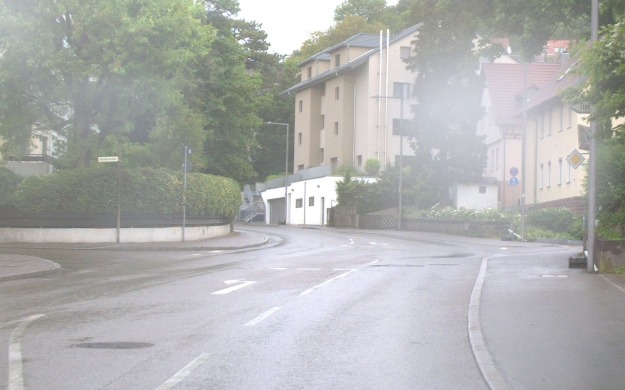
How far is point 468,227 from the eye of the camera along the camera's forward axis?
76261mm

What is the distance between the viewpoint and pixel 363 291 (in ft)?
75.9

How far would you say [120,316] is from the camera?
18.2 metres

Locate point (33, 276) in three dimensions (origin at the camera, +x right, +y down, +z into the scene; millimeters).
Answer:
(-5319, 1536, 27100)

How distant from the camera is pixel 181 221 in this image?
47015 mm

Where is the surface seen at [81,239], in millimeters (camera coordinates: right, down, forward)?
(-7196, 1391, 44264)

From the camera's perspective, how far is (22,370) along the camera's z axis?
41.3ft

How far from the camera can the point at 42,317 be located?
17.8 meters

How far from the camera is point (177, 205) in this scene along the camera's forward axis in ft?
152

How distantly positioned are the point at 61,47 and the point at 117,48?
1884mm

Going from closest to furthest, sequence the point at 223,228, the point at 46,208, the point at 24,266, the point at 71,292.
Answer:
1. the point at 71,292
2. the point at 24,266
3. the point at 46,208
4. the point at 223,228

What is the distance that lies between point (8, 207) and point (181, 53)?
24.5ft

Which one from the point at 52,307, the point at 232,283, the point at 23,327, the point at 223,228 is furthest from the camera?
the point at 223,228

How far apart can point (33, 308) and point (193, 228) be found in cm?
2864

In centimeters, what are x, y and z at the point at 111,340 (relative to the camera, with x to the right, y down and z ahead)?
(-212, 153, 1503)

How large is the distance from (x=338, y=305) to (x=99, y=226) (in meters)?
25.5

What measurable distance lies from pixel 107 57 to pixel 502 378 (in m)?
40.3

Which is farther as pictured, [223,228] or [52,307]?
[223,228]

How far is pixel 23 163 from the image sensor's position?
52.3 meters

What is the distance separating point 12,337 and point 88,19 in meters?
31.3

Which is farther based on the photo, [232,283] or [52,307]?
[232,283]

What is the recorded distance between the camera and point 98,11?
151ft

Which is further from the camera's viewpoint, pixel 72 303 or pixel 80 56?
pixel 80 56
